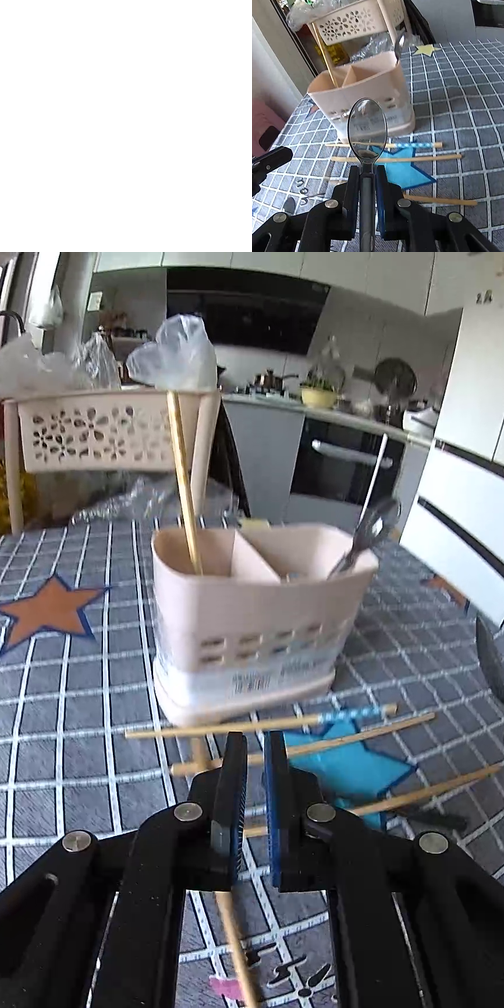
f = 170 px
Query: What's the camera's distance to the pink basket rack at pixel (x=359, y=18)? In centimeters, please. Leave out the unit.
Result: 53.8
Query: Depth of the pink stool at pixel (x=256, y=122) from the viewer? In centimeters, please. Leave out the unit.
Result: 87.4
Query: Which one is closer to the lens, the checked cloth at pixel (x=494, y=117) or the point at (x=350, y=232), in this image?
Result: point at (x=350, y=232)
Query: Report the depth value at the point at (x=317, y=221). In centimeters, please. Leave out the unit.
Result: 6.2
Query: Is the point at (x=282, y=77) located more distant from the camera compared to the point at (x=488, y=19)?
Result: No
